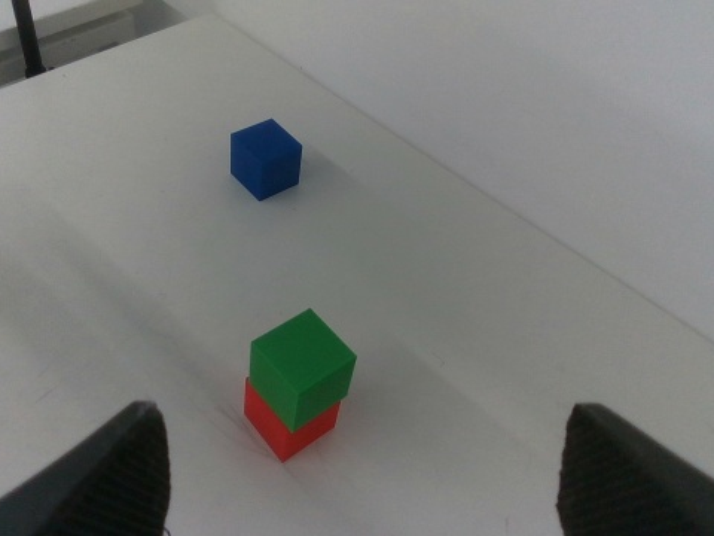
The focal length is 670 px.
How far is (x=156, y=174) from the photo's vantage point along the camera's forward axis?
0.66m

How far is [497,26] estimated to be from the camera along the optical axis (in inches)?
24.75

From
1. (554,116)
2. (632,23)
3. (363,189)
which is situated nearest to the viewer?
(632,23)

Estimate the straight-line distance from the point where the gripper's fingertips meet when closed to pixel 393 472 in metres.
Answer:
0.39

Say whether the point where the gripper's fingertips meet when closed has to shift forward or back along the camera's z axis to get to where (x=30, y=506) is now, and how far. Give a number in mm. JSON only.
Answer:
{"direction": "back", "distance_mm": 41}

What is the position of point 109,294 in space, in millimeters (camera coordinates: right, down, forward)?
(-207, 22, 554)

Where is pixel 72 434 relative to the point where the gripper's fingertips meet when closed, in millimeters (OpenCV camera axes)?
(-203, 85, 349)

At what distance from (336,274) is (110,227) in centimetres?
21.1

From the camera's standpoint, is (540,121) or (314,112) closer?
(540,121)

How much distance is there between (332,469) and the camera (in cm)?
48.6

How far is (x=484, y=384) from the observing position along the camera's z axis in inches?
22.04

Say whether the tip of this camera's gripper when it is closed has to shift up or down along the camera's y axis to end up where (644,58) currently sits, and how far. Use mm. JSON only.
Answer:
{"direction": "up", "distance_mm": 201}

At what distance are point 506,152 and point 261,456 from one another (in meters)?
0.39

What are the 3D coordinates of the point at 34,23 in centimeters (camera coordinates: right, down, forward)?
(-40.4, -30.7, 83.0)

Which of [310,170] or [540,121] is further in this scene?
[310,170]

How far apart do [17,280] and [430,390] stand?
35.3 centimetres

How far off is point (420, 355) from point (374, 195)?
19.7 cm

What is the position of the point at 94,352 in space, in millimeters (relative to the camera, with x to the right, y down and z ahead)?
(-205, 66, 516)

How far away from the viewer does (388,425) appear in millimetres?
519

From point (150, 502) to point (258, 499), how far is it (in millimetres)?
378

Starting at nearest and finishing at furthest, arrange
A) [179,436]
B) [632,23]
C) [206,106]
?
[179,436]
[632,23]
[206,106]

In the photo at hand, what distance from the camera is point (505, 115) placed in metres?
0.67

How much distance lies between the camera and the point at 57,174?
0.64m

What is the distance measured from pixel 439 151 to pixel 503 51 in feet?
0.46

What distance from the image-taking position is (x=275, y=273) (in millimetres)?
601

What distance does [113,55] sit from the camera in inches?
30.86
